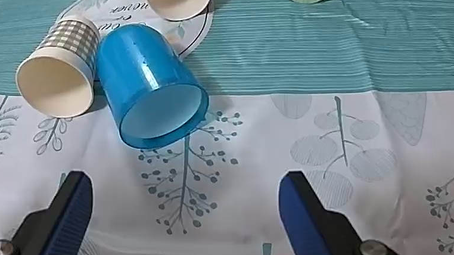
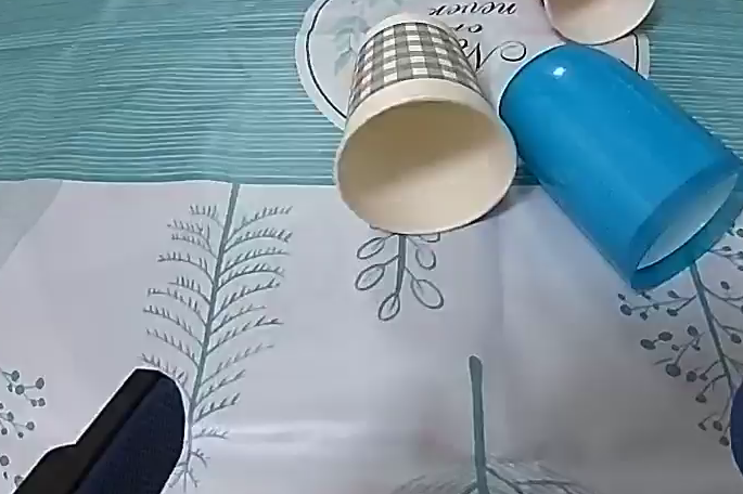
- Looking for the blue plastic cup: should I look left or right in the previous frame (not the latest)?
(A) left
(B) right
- A
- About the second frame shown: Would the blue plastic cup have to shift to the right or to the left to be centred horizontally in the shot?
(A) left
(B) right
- A
